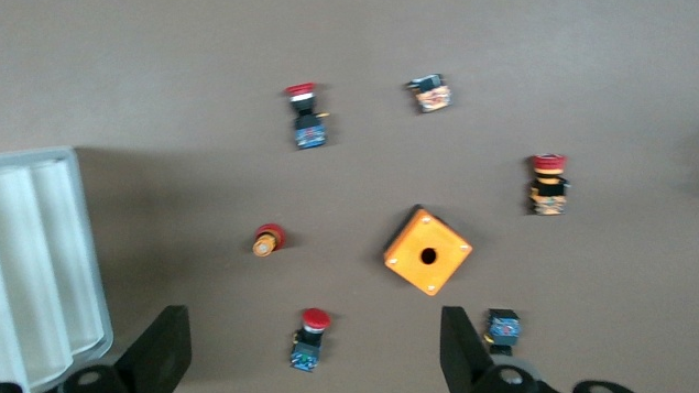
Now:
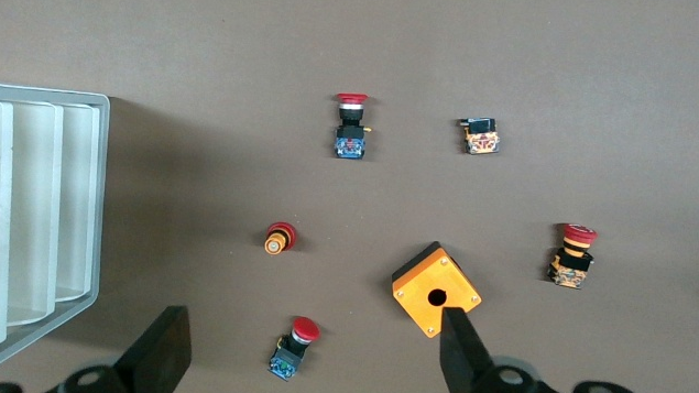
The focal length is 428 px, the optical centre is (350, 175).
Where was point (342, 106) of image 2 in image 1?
[294, 98]
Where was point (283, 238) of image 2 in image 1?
[271, 238]
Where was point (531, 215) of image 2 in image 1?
[499, 156]
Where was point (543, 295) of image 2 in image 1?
[530, 228]
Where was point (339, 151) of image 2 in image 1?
[302, 142]
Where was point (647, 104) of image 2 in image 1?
[581, 22]
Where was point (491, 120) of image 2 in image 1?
[438, 75]
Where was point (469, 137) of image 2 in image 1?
[420, 97]
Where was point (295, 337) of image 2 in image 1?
[308, 329]
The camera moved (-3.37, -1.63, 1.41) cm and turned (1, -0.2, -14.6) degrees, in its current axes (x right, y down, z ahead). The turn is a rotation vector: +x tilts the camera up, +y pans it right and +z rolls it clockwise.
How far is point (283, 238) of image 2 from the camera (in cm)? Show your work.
Same point in image 1: (271, 238)
Lens distortion: small
With the camera's turn undone = (271, 238) rotated by (-1, 0.2, 14.6) degrees = (258, 224)
Disparity in x = 258 - 283 = -25 px
Pixels from centre = 258 - 350 = -92 px
Depth = (focal length · move right - pixels from centre · move ahead) / disparity = (428 · (-3.37) - (-92) · 1.41) / (-25) = (-1442.36 - (-129.72)) / (-25) = -1312.64 / (-25) = 52.5 cm
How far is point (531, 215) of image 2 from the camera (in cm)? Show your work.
Same point in image 1: (499, 156)
Lens distortion: small
With the camera's turn undone = (499, 156) rotated by (-1, 0.2, 14.6) degrees = (500, 202)
Disparity in x = 500 - 531 = -31 px
Pixels from centre = 500 - 350 = 150 px
Depth = (focal length · move right - pixels from centre · move ahead) / disparity = (428 · (-3.37) - 150 · 1.41) / (-31) = (-1442.36 - 211.5) / (-31) = -1653.86 / (-31) = 53.4 cm
